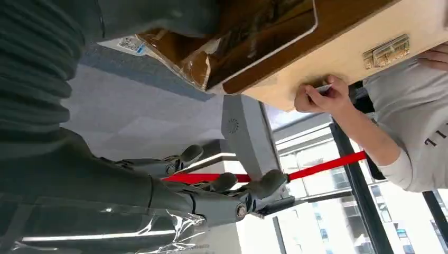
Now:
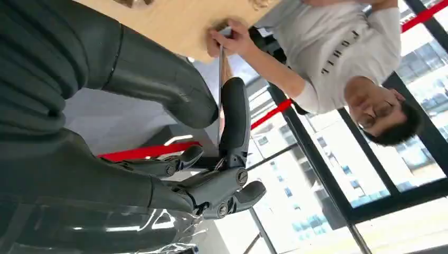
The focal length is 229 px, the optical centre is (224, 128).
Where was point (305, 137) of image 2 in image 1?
[359, 183]
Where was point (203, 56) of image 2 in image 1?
[286, 107]
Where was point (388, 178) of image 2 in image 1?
out of view
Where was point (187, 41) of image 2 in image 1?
[274, 90]
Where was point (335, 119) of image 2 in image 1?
hidden
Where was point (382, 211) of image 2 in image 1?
out of view
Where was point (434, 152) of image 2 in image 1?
out of view
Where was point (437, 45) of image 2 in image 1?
out of view
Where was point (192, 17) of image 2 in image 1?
[291, 70]
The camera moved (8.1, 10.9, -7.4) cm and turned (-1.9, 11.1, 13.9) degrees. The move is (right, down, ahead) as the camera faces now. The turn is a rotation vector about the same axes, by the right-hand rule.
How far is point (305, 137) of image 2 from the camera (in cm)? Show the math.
Match in image 1: (359, 183)
Lens distortion: small
With the camera's turn undone = (359, 183) rotated by (1.9, -11.1, -13.9) degrees = (312, 145)
Parallax in y = 145 - 137 = 8 px, too small to triangulate
Estimated depth ≈ 332.7 cm
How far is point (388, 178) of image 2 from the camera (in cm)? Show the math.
Match in image 1: out of view, so can't triangulate
Estimated depth ≈ 288.3 cm
